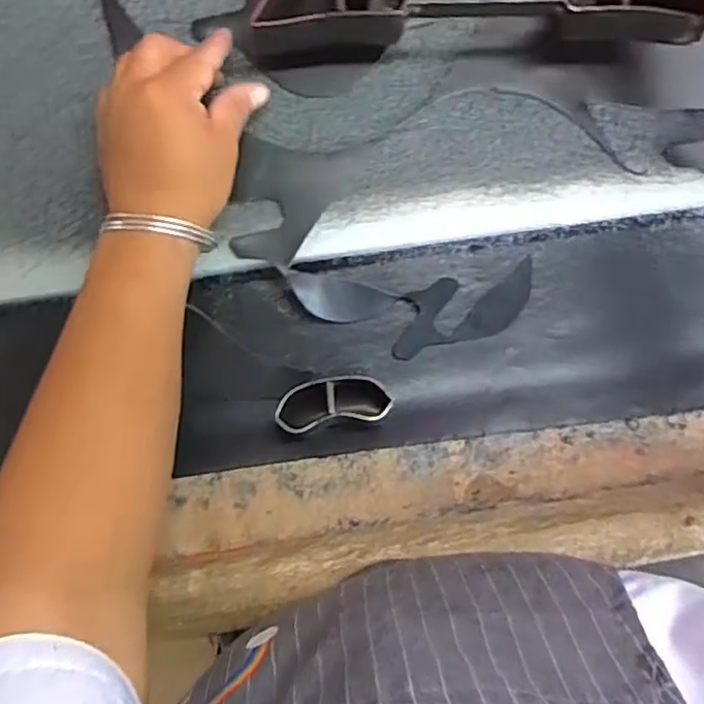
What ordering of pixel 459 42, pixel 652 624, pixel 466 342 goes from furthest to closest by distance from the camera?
pixel 466 342
pixel 459 42
pixel 652 624

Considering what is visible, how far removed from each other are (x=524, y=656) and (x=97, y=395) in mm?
238

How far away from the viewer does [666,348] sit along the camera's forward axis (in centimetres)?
46.2

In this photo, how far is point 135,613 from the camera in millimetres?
339

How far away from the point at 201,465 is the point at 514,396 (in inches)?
8.95

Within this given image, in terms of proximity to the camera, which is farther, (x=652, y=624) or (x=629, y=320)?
(x=629, y=320)

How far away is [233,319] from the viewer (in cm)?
46.3

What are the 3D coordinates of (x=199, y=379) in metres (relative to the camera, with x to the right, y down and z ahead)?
(-0.109, 0.020, 0.459)

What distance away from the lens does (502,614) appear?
26.6cm

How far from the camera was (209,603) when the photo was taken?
41.5 cm

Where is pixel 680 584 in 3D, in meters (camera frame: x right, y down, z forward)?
(0.146, 0.103, 0.283)

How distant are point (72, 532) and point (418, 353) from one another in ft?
0.84

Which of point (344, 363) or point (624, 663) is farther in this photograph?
point (344, 363)

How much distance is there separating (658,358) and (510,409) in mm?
114

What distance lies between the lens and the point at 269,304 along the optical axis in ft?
1.52

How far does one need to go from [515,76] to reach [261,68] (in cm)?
16.8

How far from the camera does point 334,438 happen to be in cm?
45.4

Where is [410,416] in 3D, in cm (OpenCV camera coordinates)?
(4.1, 4.6, 45.5)

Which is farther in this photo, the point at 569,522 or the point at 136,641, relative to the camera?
the point at 569,522

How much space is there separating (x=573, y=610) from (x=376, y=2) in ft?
1.14

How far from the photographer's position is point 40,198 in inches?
16.46

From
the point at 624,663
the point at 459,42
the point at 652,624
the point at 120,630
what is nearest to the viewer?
the point at 624,663

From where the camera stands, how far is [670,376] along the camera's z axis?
1.510 feet
